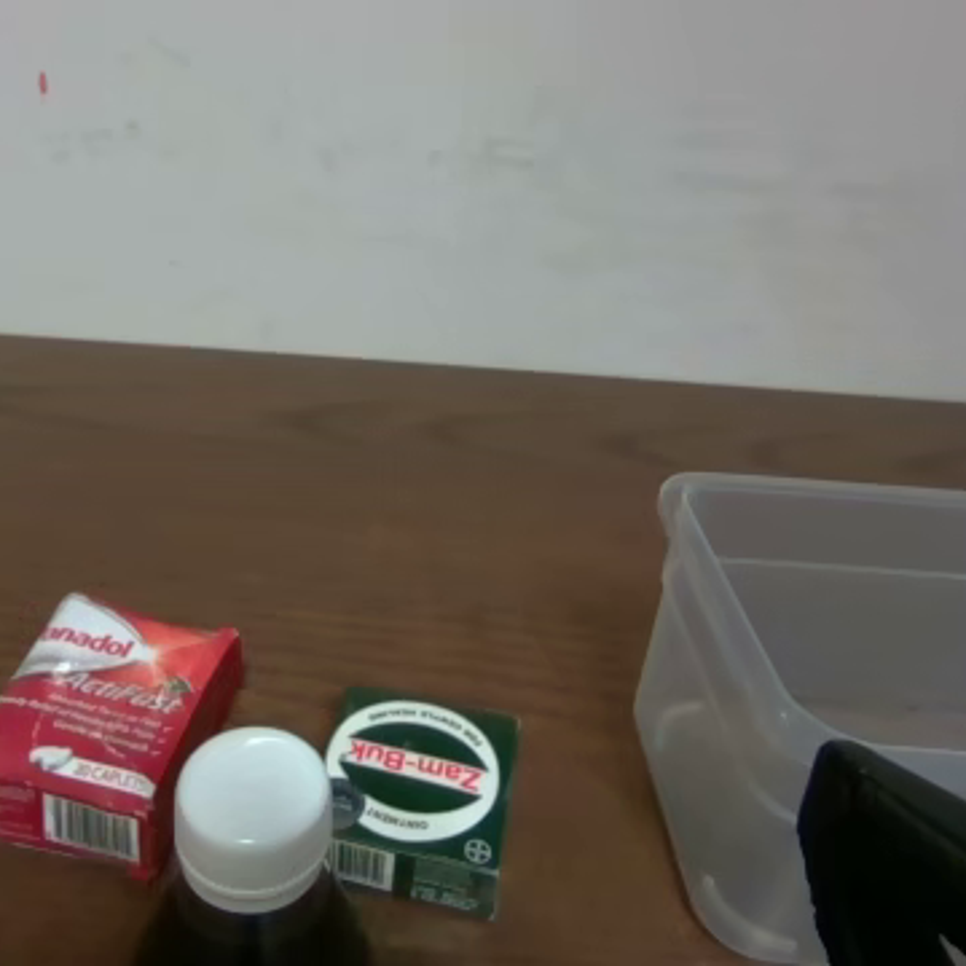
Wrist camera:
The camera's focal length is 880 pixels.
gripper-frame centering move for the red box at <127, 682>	Left by 80 millimeters, then down by 114 millimeters
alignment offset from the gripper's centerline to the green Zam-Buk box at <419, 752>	Right by 17 millimeters, then down by 132 millimeters
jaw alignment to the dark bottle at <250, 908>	Left by 22 millimeters, then down by 72 millimeters
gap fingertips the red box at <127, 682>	212 millimeters
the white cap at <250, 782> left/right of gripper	Left
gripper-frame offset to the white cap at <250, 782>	Left by 22 millimeters, then down by 53 millimeters, then forward by 55 millimeters
